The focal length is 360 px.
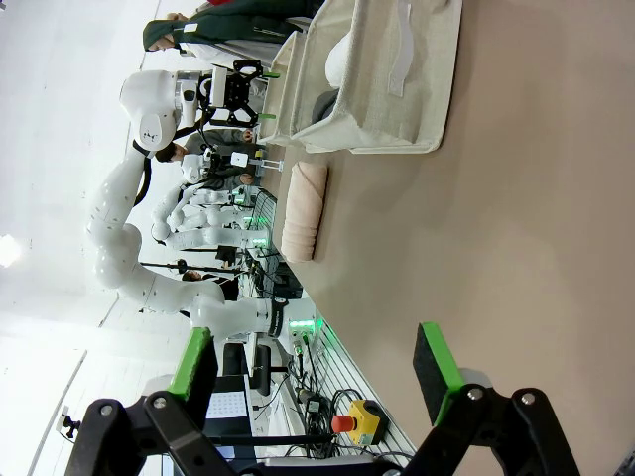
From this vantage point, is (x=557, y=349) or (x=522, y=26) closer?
(x=557, y=349)

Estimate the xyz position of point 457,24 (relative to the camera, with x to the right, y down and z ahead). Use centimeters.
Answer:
(16.4, -25.9, 34.4)

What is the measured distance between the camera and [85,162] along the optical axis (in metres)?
4.09

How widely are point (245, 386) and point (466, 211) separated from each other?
4.401 ft

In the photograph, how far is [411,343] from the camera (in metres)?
0.40

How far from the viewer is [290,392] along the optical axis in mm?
1357

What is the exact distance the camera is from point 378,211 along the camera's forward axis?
1.697 feet

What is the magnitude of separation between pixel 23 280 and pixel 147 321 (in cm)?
207.4

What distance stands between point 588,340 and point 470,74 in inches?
11.38

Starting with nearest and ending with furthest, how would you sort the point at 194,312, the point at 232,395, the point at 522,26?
the point at 522,26 < the point at 194,312 < the point at 232,395

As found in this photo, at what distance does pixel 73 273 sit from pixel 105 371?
1742 mm

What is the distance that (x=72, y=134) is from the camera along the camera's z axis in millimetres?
3935

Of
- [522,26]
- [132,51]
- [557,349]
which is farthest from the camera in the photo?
[132,51]

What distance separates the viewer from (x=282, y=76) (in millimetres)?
846

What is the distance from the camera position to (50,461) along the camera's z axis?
197.3 cm

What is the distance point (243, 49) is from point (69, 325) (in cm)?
395.8

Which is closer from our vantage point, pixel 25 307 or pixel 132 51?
pixel 25 307

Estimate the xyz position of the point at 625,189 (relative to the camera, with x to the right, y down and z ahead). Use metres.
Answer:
(0.202, -0.036, 0.172)

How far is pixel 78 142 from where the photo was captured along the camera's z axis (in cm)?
399.4

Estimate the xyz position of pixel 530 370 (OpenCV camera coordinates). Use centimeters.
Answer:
(16.6, 9.8, 23.5)

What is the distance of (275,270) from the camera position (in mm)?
2290

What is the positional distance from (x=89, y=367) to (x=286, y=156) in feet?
11.96

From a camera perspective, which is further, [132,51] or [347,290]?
[132,51]
